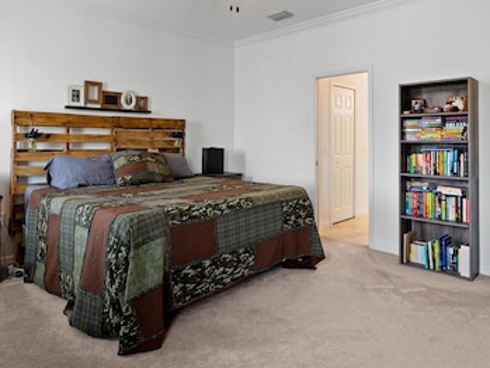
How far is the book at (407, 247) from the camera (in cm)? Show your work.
Edges: (408, 231), (406, 263)
Actual size ≈ 31.1 cm
Apparent size = sqrt((408 - 406)^2 + (263 - 231)^2) = 32 px
Focal length ≈ 390 px
Depth = focal length * actual size / apparent size = 390 * 31.1 / 32 = 379.0 cm
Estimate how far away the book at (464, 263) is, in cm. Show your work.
Edges: (463, 244), (464, 277)
Actual size ≈ 28.7 cm
Apparent size = sqrt((464 - 463)^2 + (277 - 244)^2) = 33 px
Depth = focal length * actual size / apparent size = 390 * 28.7 / 33 = 339.2 cm
